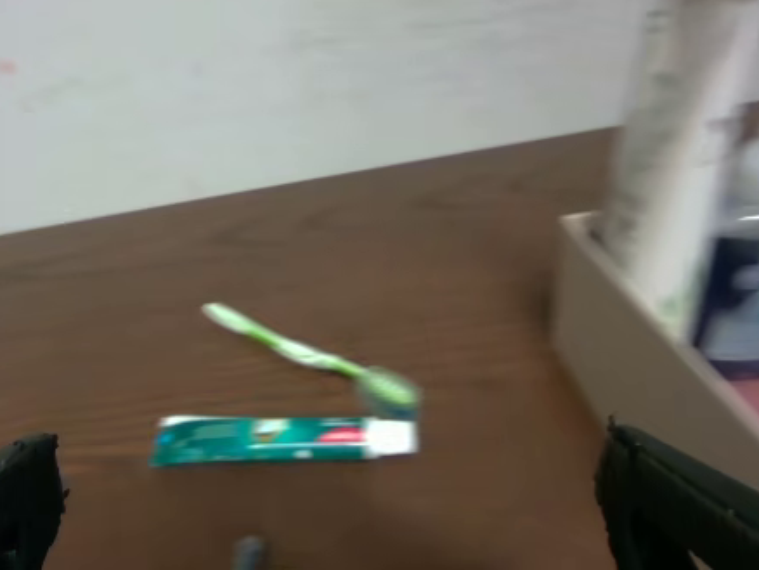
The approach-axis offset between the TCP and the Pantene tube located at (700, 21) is 16.3 centimetres.
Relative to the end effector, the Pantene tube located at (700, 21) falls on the right.
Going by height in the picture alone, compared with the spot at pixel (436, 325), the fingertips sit lower.
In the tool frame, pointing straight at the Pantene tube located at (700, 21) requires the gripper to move up.
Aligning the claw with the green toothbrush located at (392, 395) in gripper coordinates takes 4.1 centimetres to the right and 13.2 centimetres down.
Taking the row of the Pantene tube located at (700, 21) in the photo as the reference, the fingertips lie below it.
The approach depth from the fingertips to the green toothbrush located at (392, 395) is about 17.5 centimetres.
